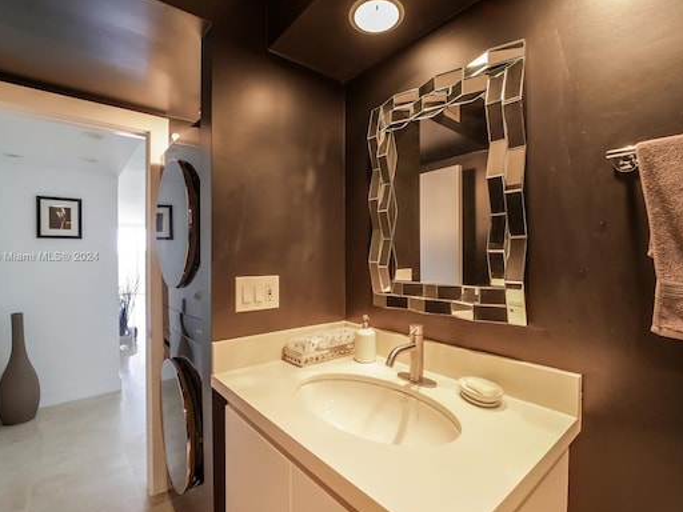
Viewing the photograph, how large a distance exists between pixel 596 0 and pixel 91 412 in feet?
13.3

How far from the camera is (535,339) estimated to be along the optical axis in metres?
0.89

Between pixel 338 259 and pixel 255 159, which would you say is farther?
pixel 338 259

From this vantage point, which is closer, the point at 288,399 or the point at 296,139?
the point at 288,399

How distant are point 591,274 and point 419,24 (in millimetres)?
970

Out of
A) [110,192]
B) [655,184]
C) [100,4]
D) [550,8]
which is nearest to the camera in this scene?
[655,184]

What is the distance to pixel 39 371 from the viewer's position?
2.99 meters

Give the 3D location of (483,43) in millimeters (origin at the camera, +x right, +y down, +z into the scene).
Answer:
(450, -669, 995)

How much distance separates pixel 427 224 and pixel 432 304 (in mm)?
293

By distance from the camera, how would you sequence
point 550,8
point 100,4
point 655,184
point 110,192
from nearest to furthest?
1. point 655,184
2. point 550,8
3. point 100,4
4. point 110,192

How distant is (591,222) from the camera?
79 centimetres

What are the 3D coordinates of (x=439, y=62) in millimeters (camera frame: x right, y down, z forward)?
(348, -680, 1116)

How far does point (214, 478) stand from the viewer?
3.83 feet

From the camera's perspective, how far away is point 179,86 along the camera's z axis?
5.20ft

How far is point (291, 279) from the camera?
1.35 metres

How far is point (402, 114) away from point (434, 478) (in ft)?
3.79

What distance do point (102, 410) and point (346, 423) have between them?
9.80 feet

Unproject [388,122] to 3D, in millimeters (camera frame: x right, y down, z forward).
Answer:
(193, -533, 1275)

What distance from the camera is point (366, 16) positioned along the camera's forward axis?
3.56 feet

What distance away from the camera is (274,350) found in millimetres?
1278

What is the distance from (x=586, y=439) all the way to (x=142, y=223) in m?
7.71

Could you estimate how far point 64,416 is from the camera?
2838mm
